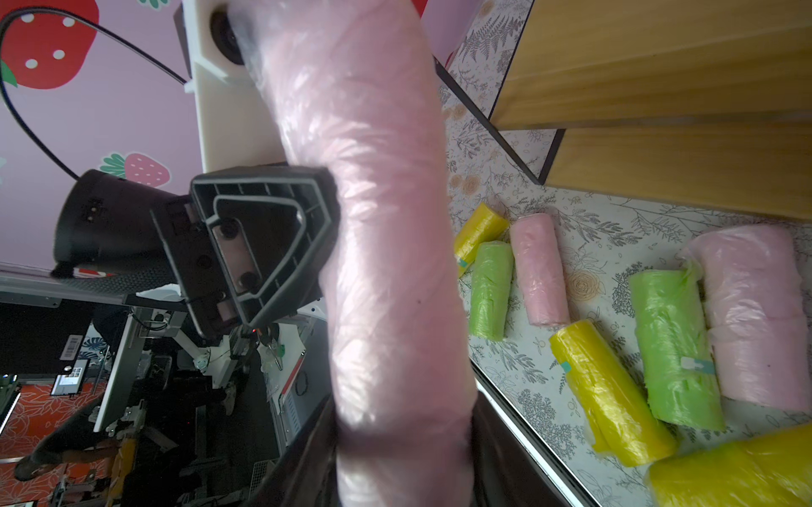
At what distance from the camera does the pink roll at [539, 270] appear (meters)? 0.374 m
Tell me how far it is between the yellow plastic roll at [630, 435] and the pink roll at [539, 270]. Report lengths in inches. 7.0 in
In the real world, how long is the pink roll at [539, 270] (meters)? 0.143 m
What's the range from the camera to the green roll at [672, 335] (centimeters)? 27.1 cm
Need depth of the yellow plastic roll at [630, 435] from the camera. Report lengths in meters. 0.277 m
